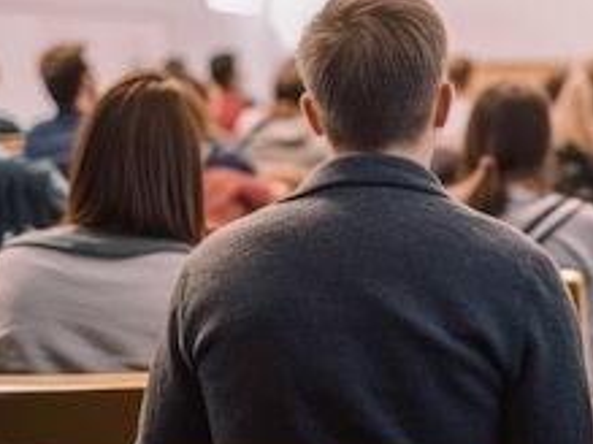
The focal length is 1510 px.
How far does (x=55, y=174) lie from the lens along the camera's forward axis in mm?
4138

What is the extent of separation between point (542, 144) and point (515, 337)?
2.10m

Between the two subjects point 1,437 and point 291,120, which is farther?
point 291,120

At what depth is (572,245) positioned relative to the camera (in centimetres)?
349

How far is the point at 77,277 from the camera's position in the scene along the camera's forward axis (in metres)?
2.56

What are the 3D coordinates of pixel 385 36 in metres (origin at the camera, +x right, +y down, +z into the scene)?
(0.10, -0.20, 1.65)

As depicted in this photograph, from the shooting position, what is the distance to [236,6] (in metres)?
17.5

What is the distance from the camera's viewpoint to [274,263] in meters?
1.59

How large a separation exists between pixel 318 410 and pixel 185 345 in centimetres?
17

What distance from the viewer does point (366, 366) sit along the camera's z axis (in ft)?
5.16

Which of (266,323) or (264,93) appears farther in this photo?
(264,93)

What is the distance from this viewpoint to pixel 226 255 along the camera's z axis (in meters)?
1.62

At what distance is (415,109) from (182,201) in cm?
106

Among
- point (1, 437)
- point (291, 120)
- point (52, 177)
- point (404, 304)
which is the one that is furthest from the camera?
point (291, 120)

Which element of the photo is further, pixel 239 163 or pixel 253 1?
pixel 253 1

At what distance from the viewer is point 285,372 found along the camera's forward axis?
5.18 feet

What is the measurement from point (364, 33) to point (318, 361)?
363 mm

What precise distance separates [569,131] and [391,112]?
11.8ft

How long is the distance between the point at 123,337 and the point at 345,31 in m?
1.04

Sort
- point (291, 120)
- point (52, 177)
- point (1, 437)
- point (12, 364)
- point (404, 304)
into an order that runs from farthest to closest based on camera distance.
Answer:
point (291, 120)
point (52, 177)
point (12, 364)
point (1, 437)
point (404, 304)

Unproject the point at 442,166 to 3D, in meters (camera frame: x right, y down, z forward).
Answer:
(0.49, -0.19, 5.07)

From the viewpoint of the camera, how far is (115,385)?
200cm

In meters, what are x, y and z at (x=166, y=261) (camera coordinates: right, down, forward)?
(-0.22, 0.07, 2.57)
